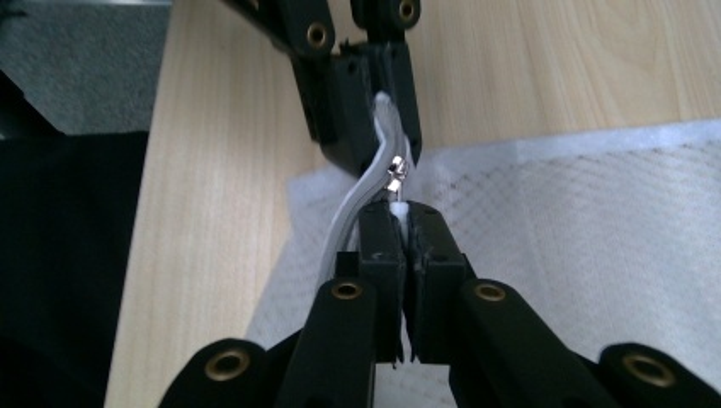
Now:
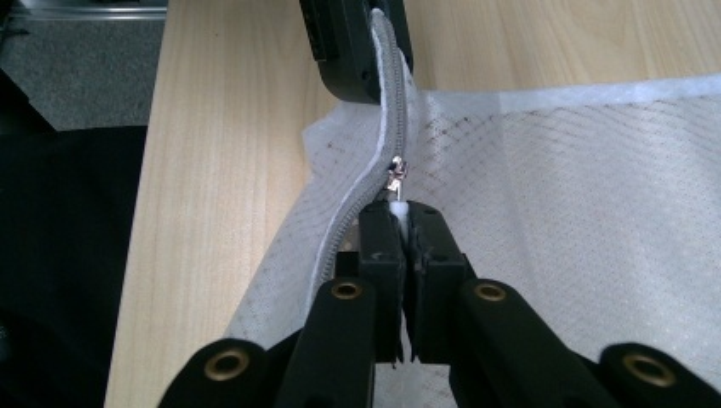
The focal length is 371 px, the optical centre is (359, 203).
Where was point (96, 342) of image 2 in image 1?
[91, 365]
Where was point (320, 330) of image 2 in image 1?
on the gripper
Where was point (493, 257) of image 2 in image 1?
hidden
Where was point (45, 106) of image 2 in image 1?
[43, 91]
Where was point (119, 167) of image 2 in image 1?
[118, 181]
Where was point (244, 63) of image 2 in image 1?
[250, 80]
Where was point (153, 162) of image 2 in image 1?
[153, 186]
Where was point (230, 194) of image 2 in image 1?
[233, 224]
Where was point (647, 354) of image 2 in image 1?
on the gripper
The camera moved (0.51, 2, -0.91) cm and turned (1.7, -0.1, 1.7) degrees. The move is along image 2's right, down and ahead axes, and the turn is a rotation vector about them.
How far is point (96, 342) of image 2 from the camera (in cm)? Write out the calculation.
In image 1: (91, 365)
Lens distortion: small
With the camera's turn undone = (91, 365) rotated by (-1.7, 0.1, -1.7) degrees = (93, 386)
Parallax in y = 386 - 342 = 44 px
Pixels from centre = 386 - 203 = 183 px
Depth = (focal length * move down - pixels from centre * move ahead) / parallax = (371 * 2 - 183 * (-0.91)) / 44 = (742 - (-166.53)) / 44 = 908.53 / 44 = 20.6 cm
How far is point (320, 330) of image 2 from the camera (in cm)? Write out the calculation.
In image 1: it moves with the camera, so can't triangulate
Depth ~ 5.9 cm
